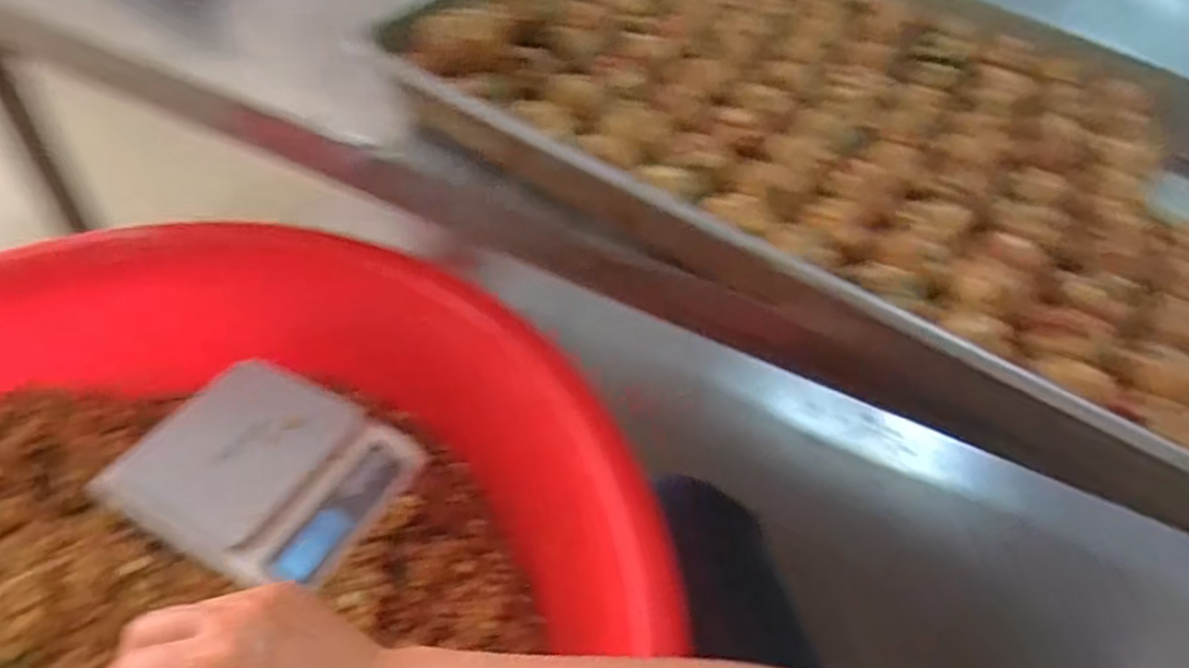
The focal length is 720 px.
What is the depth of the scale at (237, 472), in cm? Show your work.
Edge pixels: (88, 487), (428, 458)
Physical size ≈ 26.1 cm
Apparent size = √((428 − 88)² + (487 − 458)²) = 341 px
Depth = focal length × physical size ÷ apparent size = 720 × 26.1 ÷ 341 = 55.1 cm
